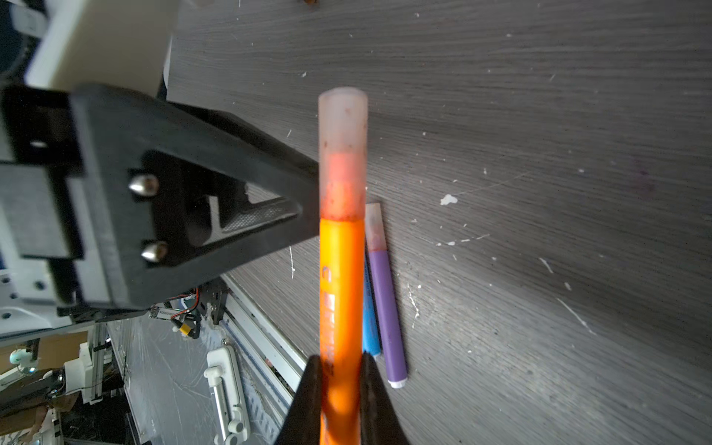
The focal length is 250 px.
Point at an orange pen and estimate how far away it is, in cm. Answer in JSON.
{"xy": [342, 277], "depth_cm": 7.8}
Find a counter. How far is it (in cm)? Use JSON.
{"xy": [540, 115], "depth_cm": 14.3}
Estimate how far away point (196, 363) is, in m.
0.42
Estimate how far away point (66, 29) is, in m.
0.08
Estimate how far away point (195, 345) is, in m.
0.42
